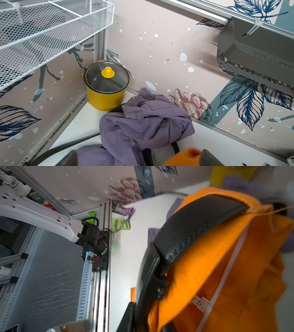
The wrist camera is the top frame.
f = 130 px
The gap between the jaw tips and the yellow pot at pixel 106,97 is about 38.4 centimetres.
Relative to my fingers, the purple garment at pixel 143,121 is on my right.
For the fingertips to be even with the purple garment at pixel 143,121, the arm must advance 26.6 centimetres.
